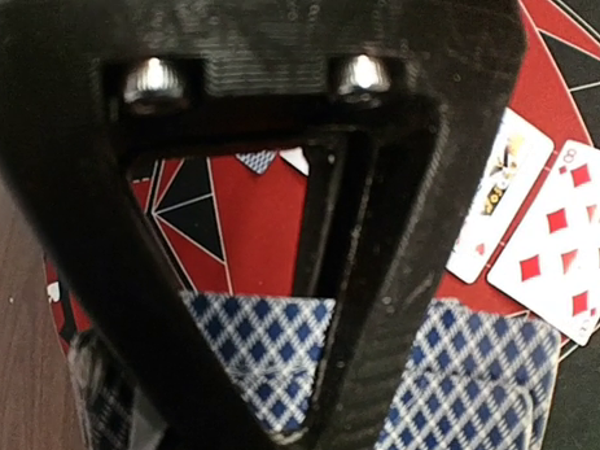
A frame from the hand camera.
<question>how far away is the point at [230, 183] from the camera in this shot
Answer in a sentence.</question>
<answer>The distance from the camera to the point at [230, 183] is 239 mm.</answer>
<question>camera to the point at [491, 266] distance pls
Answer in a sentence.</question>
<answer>The estimated depth of the point at [491, 266] from the camera is 190 mm.</answer>
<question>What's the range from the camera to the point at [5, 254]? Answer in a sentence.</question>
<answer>The distance between the lens and the point at [5, 254] is 293 mm.</answer>
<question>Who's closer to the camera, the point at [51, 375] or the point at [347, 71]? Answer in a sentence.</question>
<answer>Between the point at [51, 375] and the point at [347, 71], the one that comes first in depth is the point at [347, 71].</answer>
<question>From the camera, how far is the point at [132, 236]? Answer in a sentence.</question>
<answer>The point at [132, 236] has a depth from the camera of 43 mm.</answer>
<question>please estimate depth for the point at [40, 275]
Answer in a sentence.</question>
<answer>The distance from the camera to the point at [40, 275] is 276 mm.</answer>
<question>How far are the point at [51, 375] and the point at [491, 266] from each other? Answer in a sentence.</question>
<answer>A straight line from the point at [51, 375] to the point at [491, 266] would be 285 mm long.</answer>
